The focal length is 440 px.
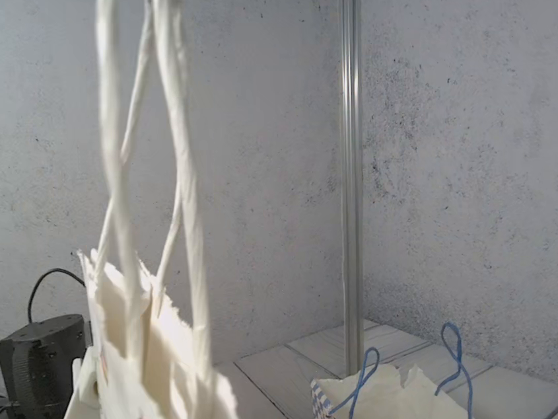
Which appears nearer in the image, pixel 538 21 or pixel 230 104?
pixel 538 21

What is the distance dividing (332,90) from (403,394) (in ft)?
1.74

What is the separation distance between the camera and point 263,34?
81.4 cm

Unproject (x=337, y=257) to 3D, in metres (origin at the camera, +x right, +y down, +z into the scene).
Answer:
(0.116, 0.100, 0.940)

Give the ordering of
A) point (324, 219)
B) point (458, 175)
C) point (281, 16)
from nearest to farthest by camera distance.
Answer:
point (458, 175) → point (281, 16) → point (324, 219)

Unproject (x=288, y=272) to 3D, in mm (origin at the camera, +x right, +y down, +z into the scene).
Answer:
(15, 122, 880)

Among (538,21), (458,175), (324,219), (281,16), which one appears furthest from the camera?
(324,219)

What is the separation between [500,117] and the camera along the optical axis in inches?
27.65

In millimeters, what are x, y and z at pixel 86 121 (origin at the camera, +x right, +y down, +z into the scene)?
(-293, -121, 662)

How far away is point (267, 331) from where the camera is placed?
862mm

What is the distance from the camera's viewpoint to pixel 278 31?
82.8cm

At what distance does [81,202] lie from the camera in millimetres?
663

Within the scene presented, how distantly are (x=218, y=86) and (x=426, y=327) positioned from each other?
0.56m

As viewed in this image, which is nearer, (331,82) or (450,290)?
(450,290)

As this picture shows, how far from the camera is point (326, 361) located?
0.94 m

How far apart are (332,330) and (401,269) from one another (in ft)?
0.63

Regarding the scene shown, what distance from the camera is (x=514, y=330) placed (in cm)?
71.0

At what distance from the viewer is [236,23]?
2.576 feet

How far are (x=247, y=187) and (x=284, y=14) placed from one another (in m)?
0.28

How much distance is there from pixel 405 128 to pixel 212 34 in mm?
368

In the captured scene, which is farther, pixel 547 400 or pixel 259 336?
pixel 259 336

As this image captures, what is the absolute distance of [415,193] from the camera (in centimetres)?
84.1

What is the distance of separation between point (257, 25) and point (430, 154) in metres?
0.36
